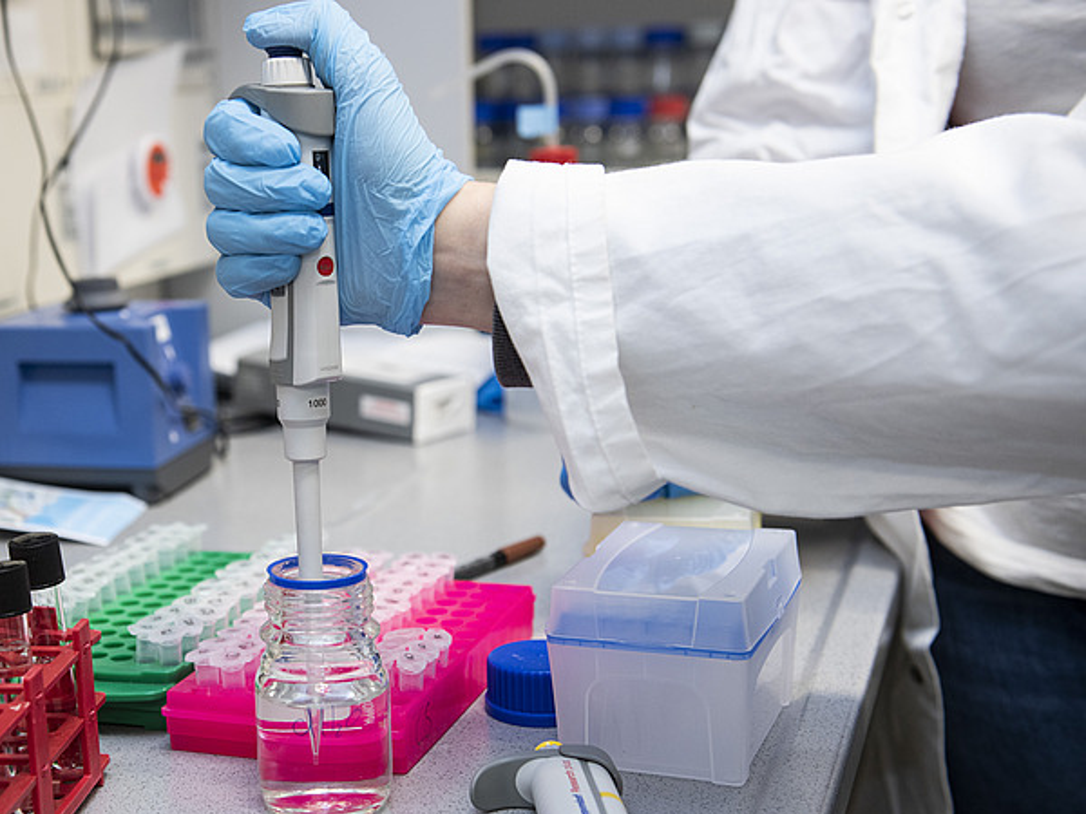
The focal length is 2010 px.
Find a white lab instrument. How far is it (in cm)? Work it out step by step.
Pixel: (304, 301)
Edge pixels: (294, 51), (312, 579)
Apparent span = √((312 - 294)² + (579 - 51)²) = 528 px
True span ≈ 22.1 cm
Distance = focal length · true span / apparent span = 2010 · 22.1 / 528 = 84.1 cm
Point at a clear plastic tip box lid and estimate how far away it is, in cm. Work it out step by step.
Pixel: (677, 590)
Edge pixels: (552, 605), (799, 576)
Apparent span = √((799 - 552)² + (605 - 576)²) = 249 px
True span ≈ 10.8 cm
Distance = focal length · true span / apparent span = 2010 · 10.8 / 249 = 87.2 cm
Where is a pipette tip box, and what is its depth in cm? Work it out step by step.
Pixel: (676, 648)
Edge pixels: (603, 747), (764, 529)
Apparent span = √((764 - 603)² + (747 - 529)²) = 271 px
True span ≈ 11.7 cm
Distance = focal length · true span / apparent span = 2010 · 11.7 / 271 = 86.8 cm
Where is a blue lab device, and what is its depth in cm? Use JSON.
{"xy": [102, 397], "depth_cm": 132.4}
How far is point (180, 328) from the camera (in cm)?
138.3
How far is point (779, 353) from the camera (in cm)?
80.9
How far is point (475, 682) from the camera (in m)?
0.944
